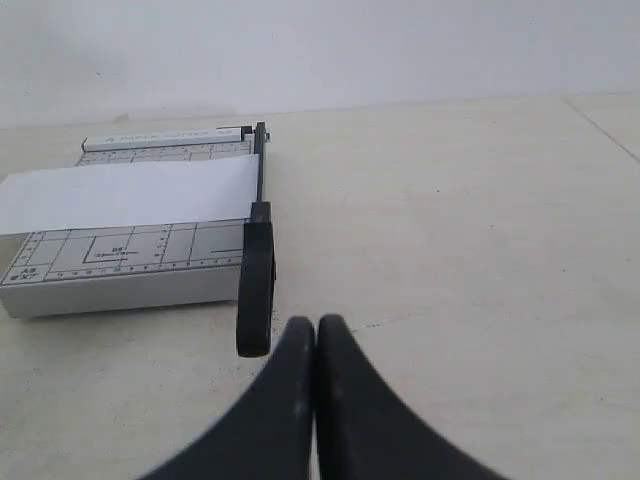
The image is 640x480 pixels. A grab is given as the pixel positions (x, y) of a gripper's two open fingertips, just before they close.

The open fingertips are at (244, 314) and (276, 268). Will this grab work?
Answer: No

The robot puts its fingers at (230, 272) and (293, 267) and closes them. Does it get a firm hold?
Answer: Yes

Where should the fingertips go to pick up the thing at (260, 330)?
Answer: [[228, 307], [293, 301]]

